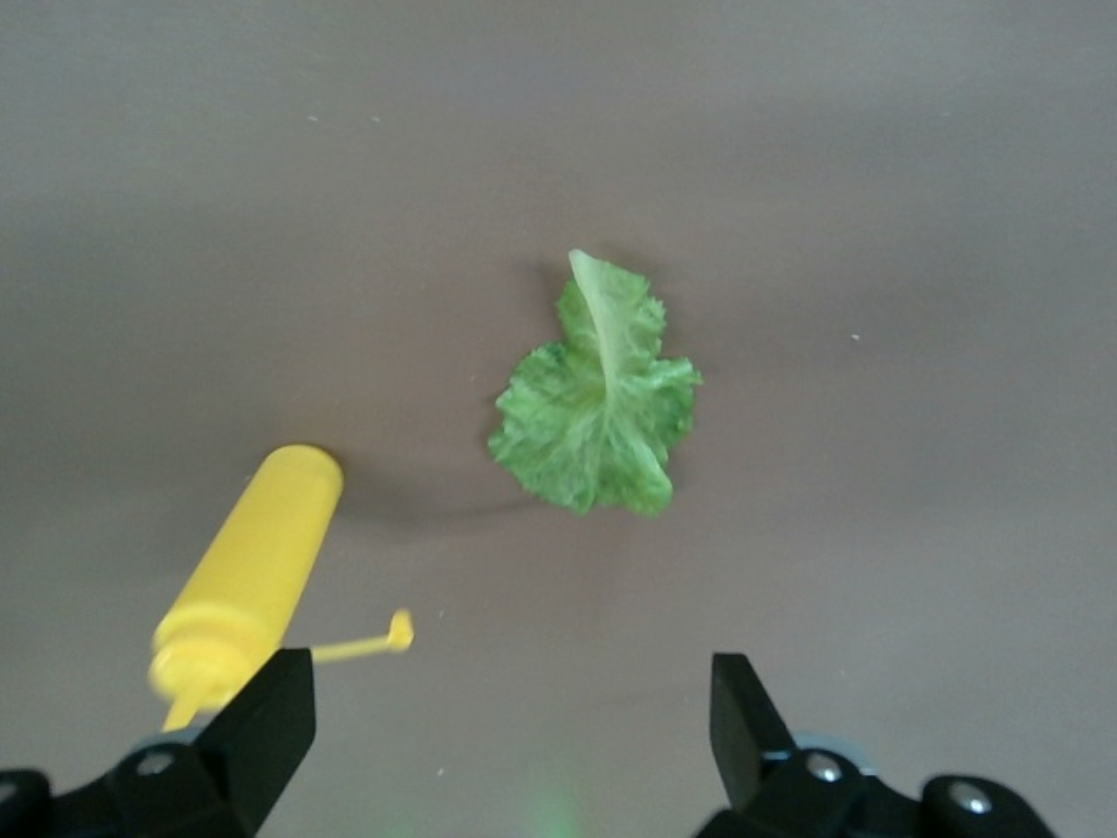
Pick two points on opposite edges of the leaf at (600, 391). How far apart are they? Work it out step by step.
True size: about 10.8 cm
Endpoints: (522, 358), (690, 429)
Size in the image = sqrt((690 - 522)^2 + (429 - 358)^2) = 182 px
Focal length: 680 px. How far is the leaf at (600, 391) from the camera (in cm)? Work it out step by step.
Distance = focal length * true size / size in the image = 680 * 10.8 / 182 = 40.4 cm
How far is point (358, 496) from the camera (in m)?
0.410
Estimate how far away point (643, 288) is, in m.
0.327
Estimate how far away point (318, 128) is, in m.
0.313
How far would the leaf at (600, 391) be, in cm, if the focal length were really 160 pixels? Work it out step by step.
Distance = focal length * true size / size in the image = 160 * 10.8 / 182 = 9.5 cm
